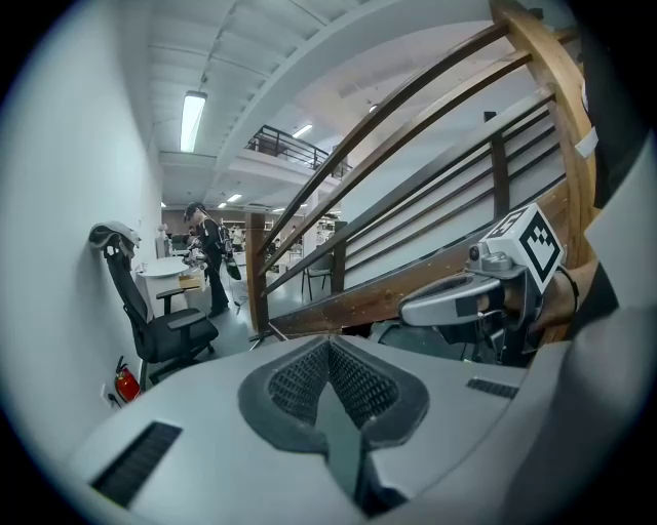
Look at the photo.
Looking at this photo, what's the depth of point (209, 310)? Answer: Roughly 1.92 metres.
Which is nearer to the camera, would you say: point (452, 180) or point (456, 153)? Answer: It looks like point (456, 153) is nearer.
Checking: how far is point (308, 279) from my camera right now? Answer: The depth is 2.53 metres.
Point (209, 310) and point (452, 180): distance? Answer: Around 3.65 metres.
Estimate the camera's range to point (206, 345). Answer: Close to 1.17 metres.
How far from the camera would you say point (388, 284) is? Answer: Depth: 0.71 metres.
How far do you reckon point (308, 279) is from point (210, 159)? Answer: Around 3.13 metres, point to point.
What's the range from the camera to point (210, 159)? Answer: Around 2.37 metres.
